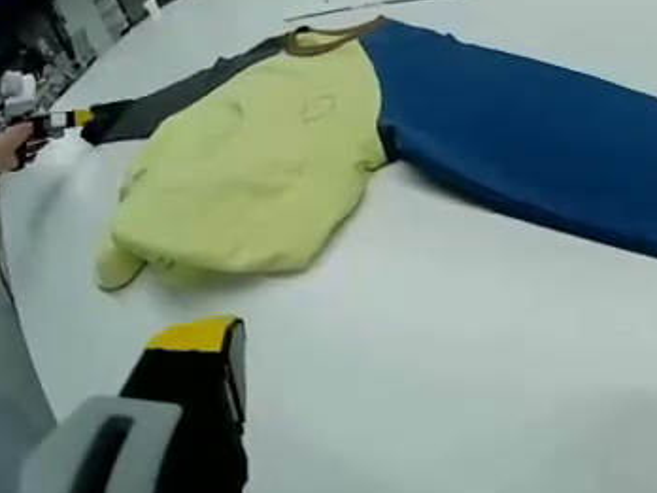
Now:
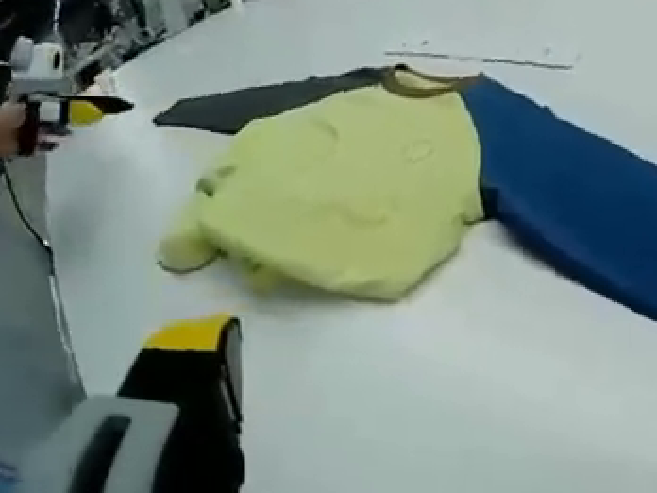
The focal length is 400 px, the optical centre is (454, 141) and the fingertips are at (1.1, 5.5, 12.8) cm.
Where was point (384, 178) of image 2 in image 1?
[285, 143]
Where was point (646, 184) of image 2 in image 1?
[566, 95]
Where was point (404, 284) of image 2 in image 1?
[312, 248]
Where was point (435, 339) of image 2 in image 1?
[353, 298]
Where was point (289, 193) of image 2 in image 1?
[191, 180]
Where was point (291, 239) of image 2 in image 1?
[198, 227]
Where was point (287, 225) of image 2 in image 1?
[190, 213]
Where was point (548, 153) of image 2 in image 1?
[451, 81]
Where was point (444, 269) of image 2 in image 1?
[351, 223]
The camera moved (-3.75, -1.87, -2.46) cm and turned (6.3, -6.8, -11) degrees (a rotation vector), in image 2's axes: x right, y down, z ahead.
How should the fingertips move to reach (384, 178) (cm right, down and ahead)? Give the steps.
In image 1: (285, 143)
Lens distortion: too large to triangulate
Depth ≈ 32.1 cm
Right of the camera = (x − centre x) × depth / focal length = (384 − 454) × 32.1 / 400 = -5.6 cm
Down from the camera = (y − centre y) × depth / focal length = (178 − 141) × 32.1 / 400 = 3.0 cm
Offset = (right, down, depth) − fingertips = (-5.6, 3.0, 32.1) − (1.1, 5.5, 12.8) = (-6.7, -2.5, 19.3) cm
If I closed now, would that point be between the fingertips? no
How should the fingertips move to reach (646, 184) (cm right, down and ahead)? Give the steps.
In image 1: (566, 95)
Lens distortion: too large to triangulate
Depth ≈ 27.6 cm
Right of the camera ≈ 14.5 cm
Down from the camera ≈ 3.2 cm
Offset = (right, down, depth) − fingertips = (14.5, 3.2, 27.6) − (1.1, 5.5, 12.8) = (13.4, -2.3, 14.8) cm
If I closed now, would that point be between the fingertips? no
